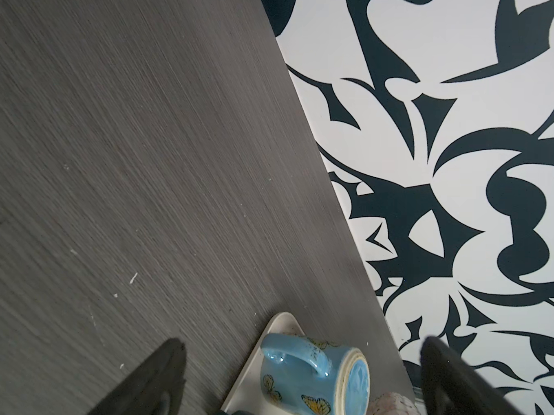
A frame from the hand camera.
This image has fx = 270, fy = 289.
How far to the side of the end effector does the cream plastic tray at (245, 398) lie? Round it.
left by 6 cm

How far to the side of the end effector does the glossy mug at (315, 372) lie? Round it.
right by 2 cm

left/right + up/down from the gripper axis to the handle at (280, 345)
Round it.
left by 2 cm and down by 19 cm

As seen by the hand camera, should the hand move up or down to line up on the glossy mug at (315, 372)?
down

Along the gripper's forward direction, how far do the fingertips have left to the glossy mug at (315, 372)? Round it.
about 13 cm

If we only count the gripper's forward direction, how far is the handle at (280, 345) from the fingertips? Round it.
about 15 cm

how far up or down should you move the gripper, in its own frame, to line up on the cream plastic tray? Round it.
down by 26 cm

